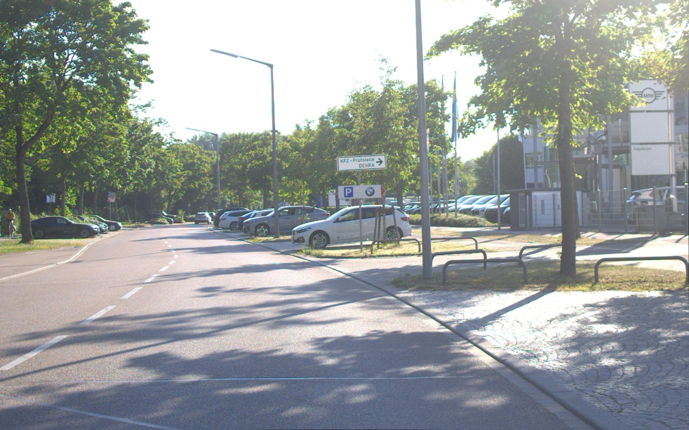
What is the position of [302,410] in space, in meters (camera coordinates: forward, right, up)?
(9.14, -0.29, -1.47)

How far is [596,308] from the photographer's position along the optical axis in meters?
16.6

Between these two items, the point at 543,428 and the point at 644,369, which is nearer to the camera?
the point at 543,428

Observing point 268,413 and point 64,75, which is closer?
point 268,413

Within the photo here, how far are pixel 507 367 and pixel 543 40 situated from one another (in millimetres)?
10673

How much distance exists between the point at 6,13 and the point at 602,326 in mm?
42982

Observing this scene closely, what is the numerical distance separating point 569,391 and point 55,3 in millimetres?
49160

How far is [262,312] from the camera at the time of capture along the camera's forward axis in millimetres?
17447

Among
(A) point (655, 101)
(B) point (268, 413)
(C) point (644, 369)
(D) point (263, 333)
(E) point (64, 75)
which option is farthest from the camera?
(E) point (64, 75)

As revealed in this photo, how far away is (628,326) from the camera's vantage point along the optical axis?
559 inches

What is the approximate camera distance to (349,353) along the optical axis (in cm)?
1260

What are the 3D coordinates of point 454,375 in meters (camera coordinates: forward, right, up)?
(10.92, 1.00, -1.45)

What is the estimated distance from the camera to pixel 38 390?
10077 mm

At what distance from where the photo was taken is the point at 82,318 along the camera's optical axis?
17105 millimetres

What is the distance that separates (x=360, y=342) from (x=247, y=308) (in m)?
5.02

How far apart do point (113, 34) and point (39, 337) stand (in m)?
42.8

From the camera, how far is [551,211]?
5349 centimetres

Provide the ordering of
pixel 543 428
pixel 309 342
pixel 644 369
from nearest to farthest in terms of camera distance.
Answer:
pixel 543 428 < pixel 644 369 < pixel 309 342

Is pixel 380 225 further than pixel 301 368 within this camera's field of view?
Yes

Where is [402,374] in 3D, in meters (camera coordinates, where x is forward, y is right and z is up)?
(11.06, 0.54, -1.46)

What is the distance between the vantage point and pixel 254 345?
1335cm

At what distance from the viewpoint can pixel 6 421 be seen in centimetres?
862

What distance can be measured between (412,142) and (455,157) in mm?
29937
